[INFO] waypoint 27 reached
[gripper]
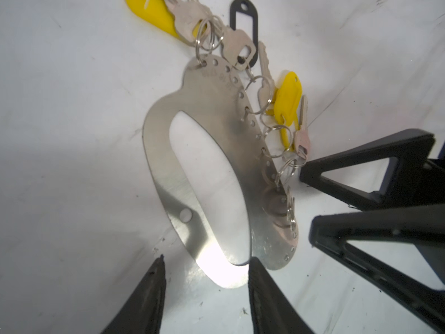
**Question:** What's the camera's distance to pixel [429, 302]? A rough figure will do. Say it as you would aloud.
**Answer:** Ninety-two millimetres.

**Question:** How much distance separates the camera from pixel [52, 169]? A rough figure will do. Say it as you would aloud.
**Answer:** Seventy-eight millimetres.

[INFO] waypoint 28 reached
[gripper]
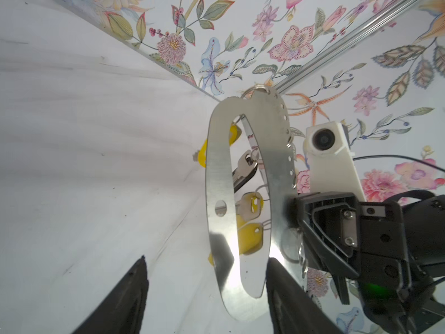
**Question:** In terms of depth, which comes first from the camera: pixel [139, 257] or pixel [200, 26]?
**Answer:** Pixel [139, 257].

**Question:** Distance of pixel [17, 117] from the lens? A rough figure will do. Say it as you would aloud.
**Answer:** Two hundred seven millimetres.

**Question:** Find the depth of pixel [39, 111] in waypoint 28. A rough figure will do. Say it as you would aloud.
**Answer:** Two hundred twenty-eight millimetres.

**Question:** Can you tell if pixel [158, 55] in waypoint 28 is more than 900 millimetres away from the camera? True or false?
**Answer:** False.

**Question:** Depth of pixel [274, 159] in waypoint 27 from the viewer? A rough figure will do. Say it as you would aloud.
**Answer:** One hundred fifty millimetres.

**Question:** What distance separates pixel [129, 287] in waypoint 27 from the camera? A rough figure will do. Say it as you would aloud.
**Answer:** Ninety-three millimetres.

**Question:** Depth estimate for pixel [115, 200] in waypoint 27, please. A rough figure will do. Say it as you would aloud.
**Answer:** Ninety-one millimetres.

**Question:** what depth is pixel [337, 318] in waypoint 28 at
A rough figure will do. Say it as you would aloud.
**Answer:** Six hundred eighty-four millimetres.

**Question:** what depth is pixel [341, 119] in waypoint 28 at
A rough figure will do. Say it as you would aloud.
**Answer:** Seven hundred twenty-four millimetres.

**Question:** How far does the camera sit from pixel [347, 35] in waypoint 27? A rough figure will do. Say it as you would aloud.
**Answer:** Two hundred thirteen millimetres.

